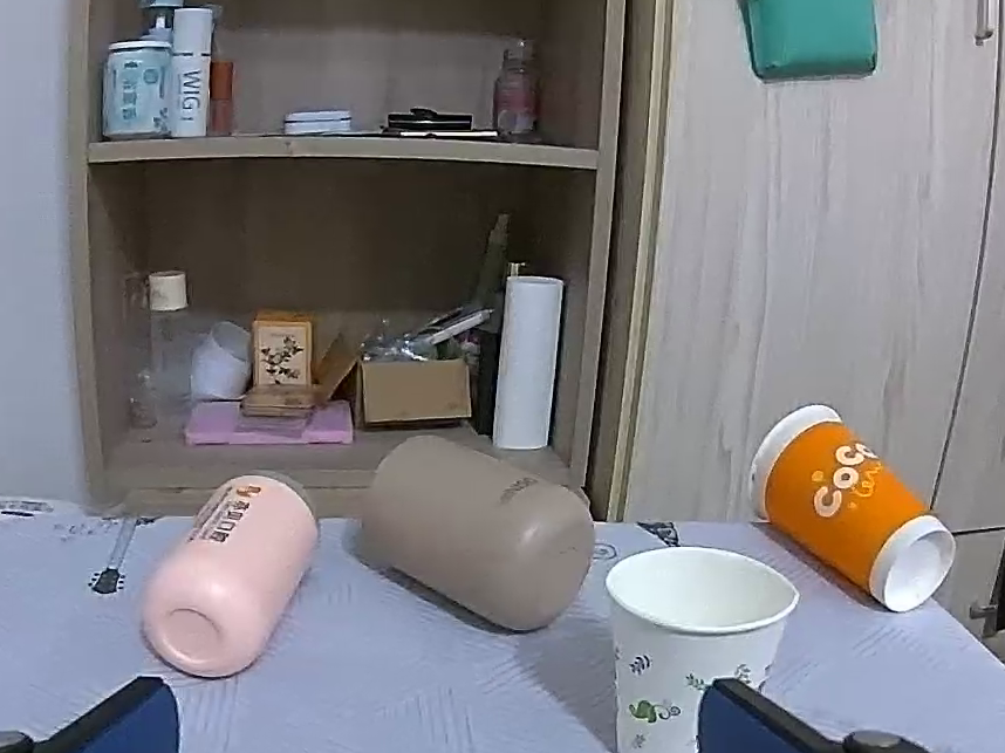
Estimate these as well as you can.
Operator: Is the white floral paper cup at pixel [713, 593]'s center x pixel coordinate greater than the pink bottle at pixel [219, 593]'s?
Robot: yes
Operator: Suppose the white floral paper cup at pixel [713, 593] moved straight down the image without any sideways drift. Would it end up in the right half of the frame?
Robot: yes
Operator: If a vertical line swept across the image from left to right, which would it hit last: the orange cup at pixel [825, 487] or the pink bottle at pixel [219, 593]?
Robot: the orange cup
